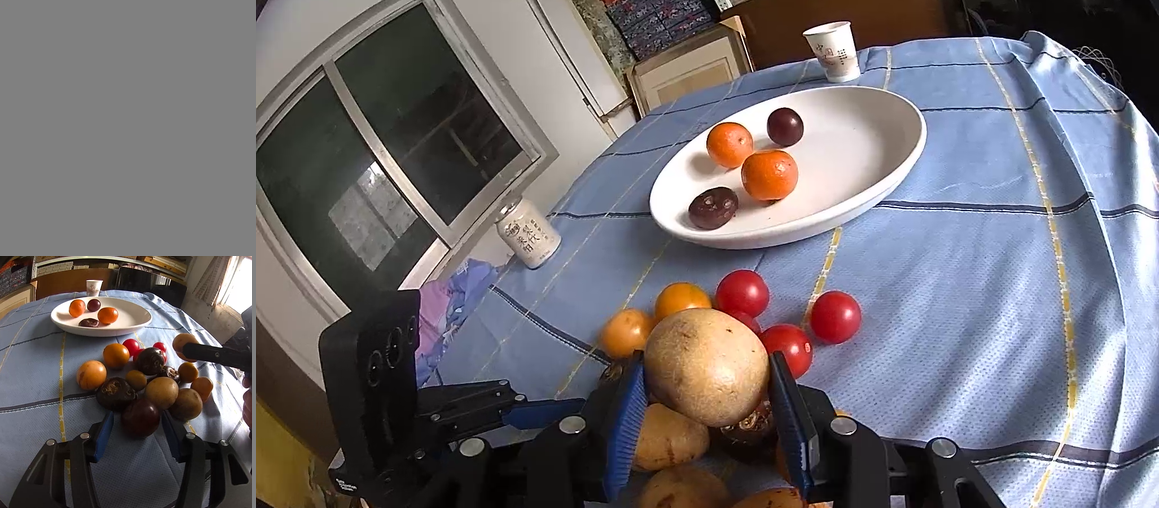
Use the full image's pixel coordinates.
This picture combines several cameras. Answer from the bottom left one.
For the dark purple fruit at column 140, row 417, the width is 39 mm.
The z-distance from the camera to the paper cup at column 94, row 288 is 346 mm.
Between the white oval plate at column 135, row 320 and the dark purple fruit at column 140, row 417, the one that comes first in depth is the dark purple fruit.
The 3D distance between the paper cup at column 94, row 288 and the dark purple fruit at column 140, row 417 comes to 517 mm.
